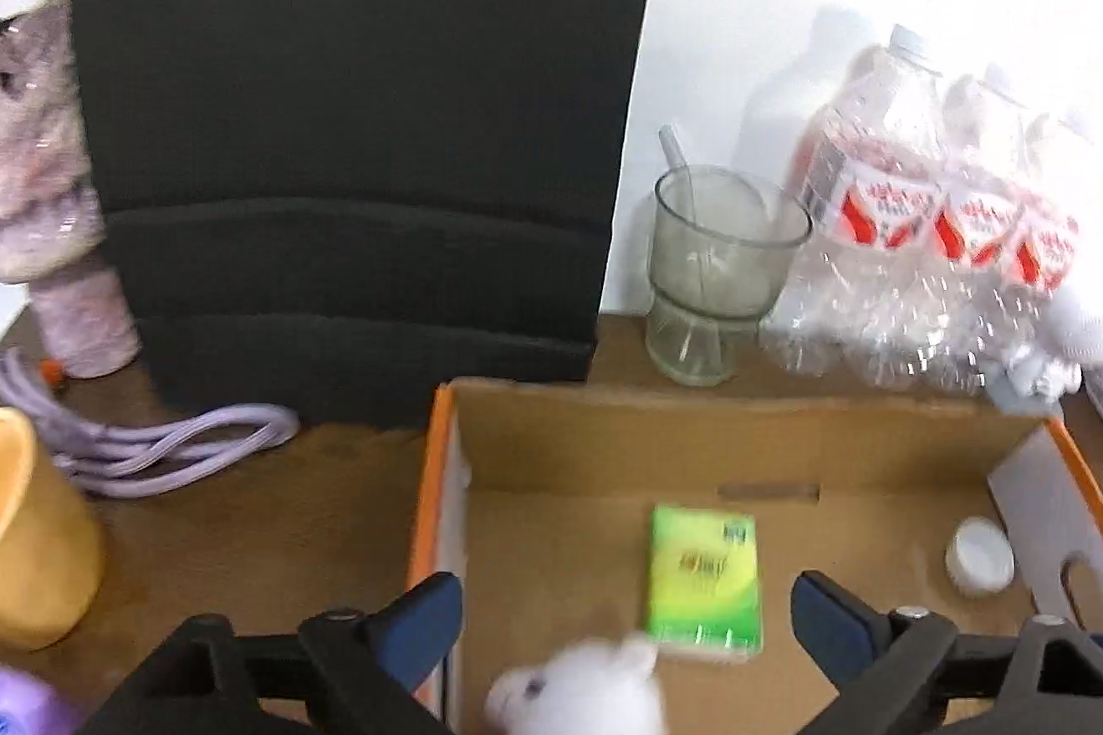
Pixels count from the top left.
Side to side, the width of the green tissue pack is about 4.9 centimetres.
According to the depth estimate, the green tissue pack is 26.9 centimetres from the camera.
